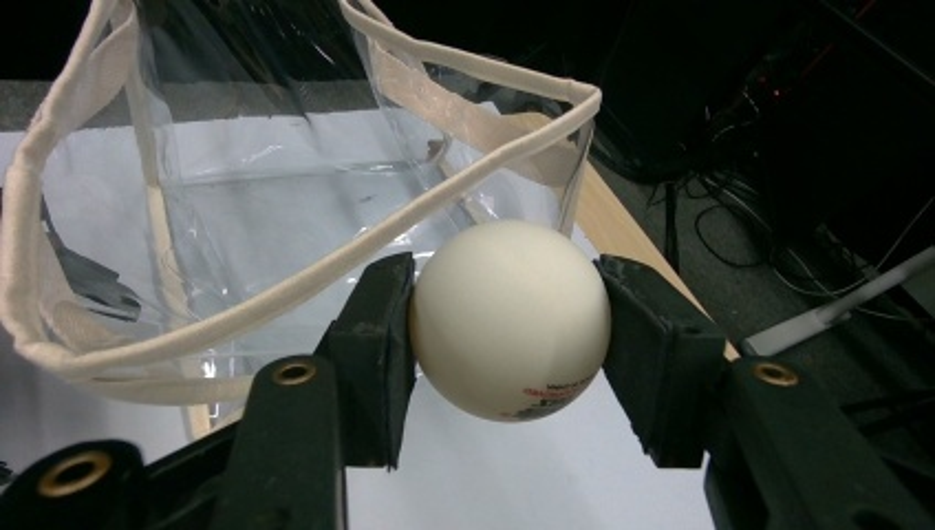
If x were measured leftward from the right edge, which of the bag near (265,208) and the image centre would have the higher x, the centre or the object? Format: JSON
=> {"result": "the object"}
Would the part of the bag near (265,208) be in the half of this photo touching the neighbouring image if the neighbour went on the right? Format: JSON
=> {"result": "no"}
